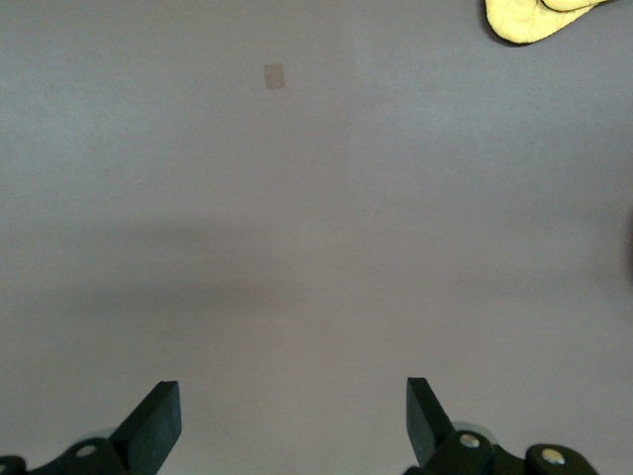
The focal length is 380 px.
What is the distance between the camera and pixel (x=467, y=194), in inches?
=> 20.2
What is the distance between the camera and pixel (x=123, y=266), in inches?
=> 21.0
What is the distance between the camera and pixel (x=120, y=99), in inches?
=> 19.1
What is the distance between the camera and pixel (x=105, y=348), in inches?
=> 22.0
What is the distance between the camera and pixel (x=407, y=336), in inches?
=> 21.9
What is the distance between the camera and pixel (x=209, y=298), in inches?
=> 21.4
